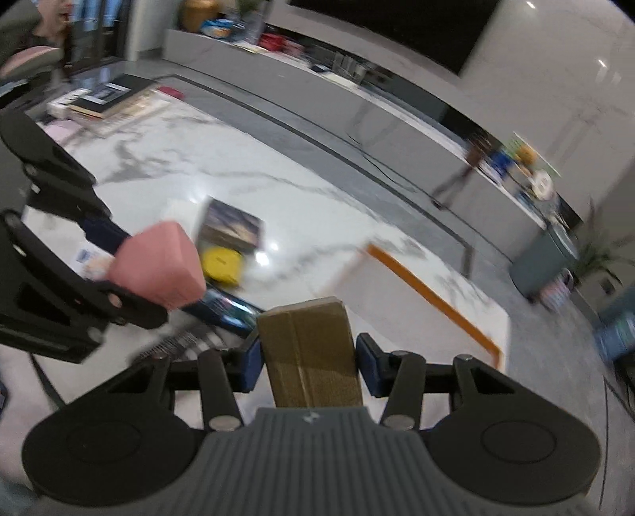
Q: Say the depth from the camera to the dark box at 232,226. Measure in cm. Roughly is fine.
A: About 39cm.
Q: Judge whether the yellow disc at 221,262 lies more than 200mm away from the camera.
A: Yep.
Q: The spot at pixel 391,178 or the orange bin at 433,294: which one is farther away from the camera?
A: The spot at pixel 391,178.
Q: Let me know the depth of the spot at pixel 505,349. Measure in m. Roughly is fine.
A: About 0.48m.
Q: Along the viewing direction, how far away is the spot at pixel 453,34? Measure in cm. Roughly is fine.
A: About 110cm.
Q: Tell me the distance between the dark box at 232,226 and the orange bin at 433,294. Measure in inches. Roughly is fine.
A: About 11in.
